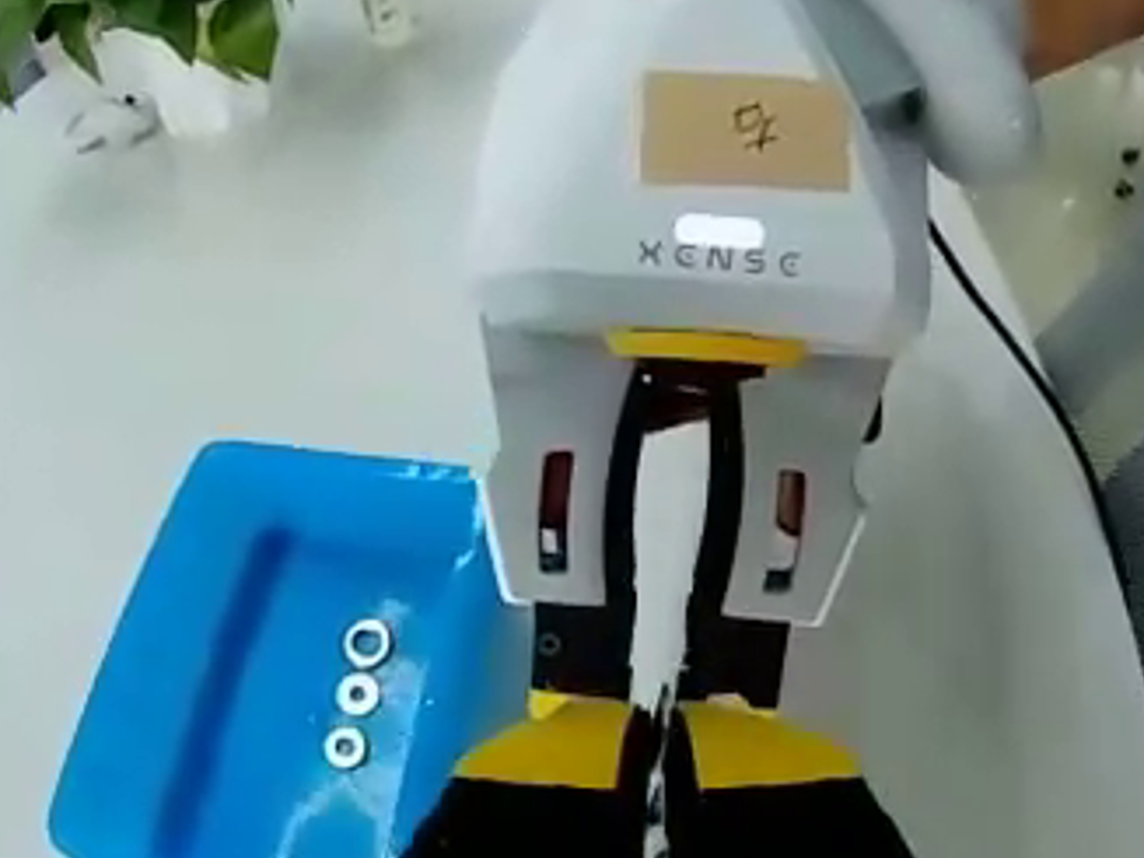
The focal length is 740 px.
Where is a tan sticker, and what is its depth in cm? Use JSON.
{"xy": [718, 131], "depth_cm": 8.5}
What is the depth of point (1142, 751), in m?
0.209
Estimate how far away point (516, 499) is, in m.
0.157
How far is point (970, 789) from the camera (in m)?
0.208
